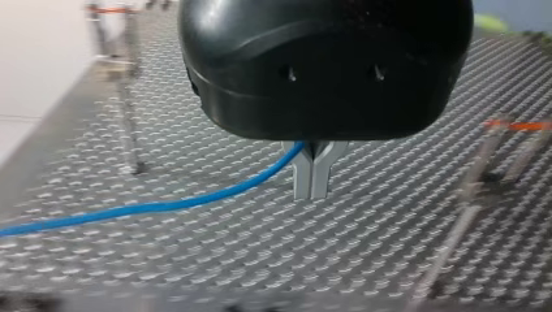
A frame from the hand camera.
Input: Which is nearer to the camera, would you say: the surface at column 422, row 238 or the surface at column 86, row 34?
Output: the surface at column 422, row 238
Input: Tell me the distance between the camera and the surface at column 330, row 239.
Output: 0.358 meters
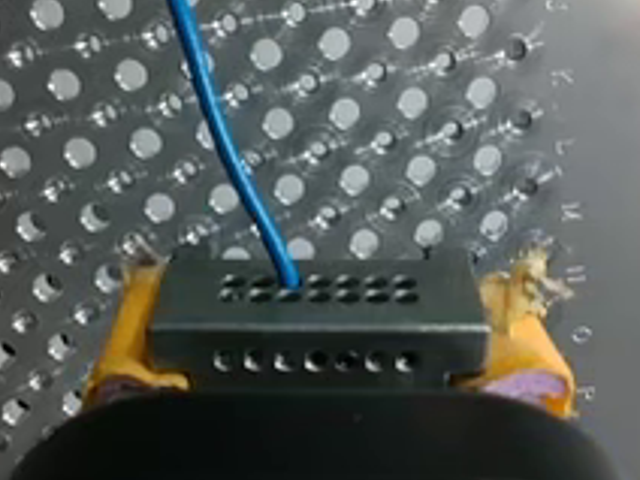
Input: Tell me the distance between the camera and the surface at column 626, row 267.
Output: 0.278 meters
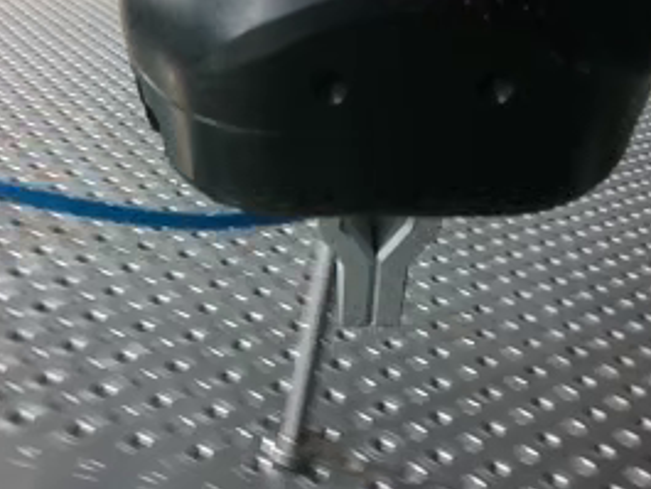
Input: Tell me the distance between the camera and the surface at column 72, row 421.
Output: 0.245 meters
